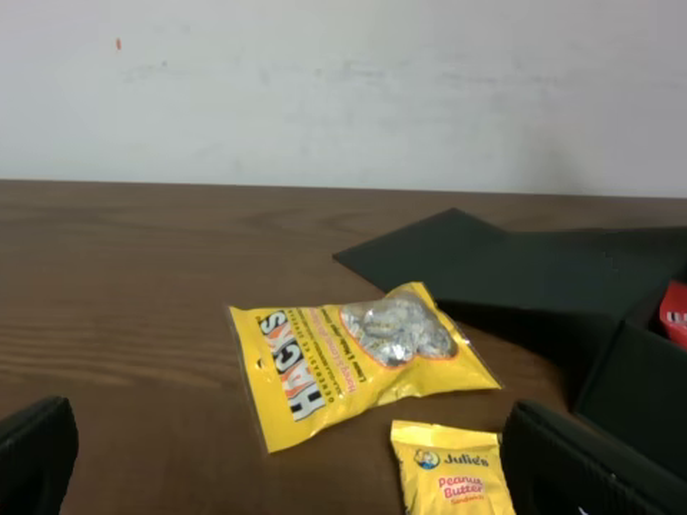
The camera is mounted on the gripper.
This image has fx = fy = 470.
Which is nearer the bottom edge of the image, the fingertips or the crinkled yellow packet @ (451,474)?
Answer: The crinkled yellow packet @ (451,474) is closer to the bottom edge than the fingertips.
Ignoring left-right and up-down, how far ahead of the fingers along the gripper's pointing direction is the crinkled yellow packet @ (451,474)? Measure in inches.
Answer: The crinkled yellow packet @ (451,474) is 3.8 in ahead.
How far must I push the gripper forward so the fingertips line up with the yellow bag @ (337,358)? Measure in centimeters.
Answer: Roughly 17.1 cm.
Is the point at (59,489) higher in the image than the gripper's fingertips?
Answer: No.
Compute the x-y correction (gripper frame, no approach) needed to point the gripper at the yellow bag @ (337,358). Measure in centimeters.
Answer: The in-plane displacement from the gripper axis to the yellow bag @ (337,358) amounts to 3.3 cm to the right and 11.9 cm down.
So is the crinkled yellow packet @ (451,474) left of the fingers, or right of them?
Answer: Going by the photo, right.
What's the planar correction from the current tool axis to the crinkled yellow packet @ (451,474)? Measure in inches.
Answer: Aligning the claw with the crinkled yellow packet @ (451,474) in the tool frame takes 3.4 in to the right and 5.4 in down.
